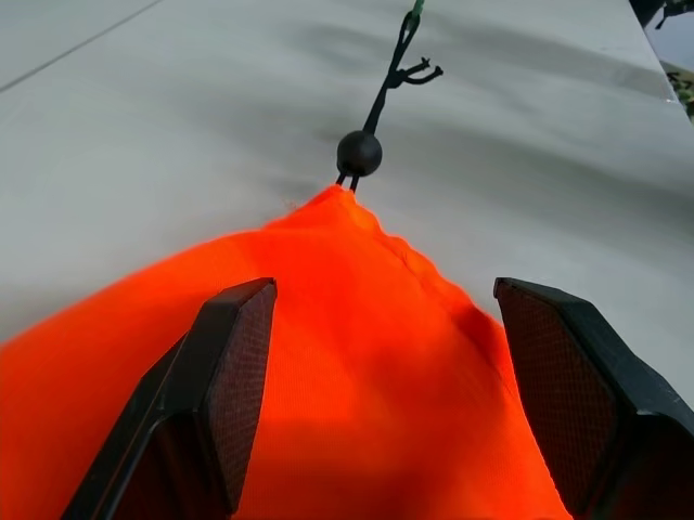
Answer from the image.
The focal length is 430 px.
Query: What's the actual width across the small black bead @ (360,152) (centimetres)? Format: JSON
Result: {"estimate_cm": 1.5}
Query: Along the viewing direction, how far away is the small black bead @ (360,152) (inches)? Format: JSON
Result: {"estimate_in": 5.4}
